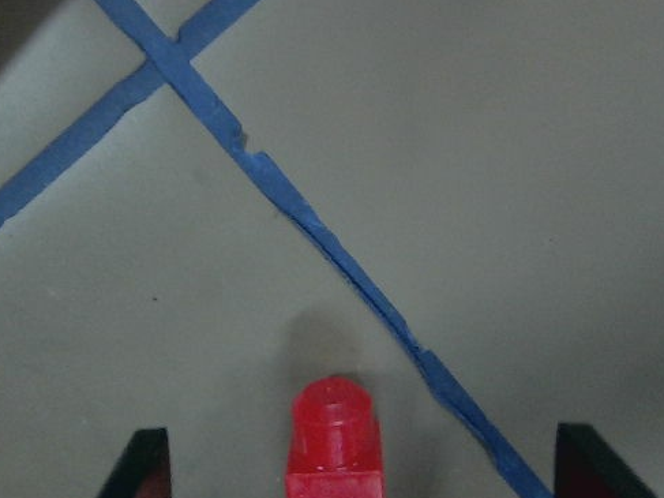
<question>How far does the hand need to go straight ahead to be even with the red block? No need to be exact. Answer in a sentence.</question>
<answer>The forward distance from the fingertips along the gripper's axis to the red block is 3 cm.</answer>
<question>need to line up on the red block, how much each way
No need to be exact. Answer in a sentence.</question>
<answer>Centering the claw on the red block means moving it 0 cm left and 3 cm down.</answer>
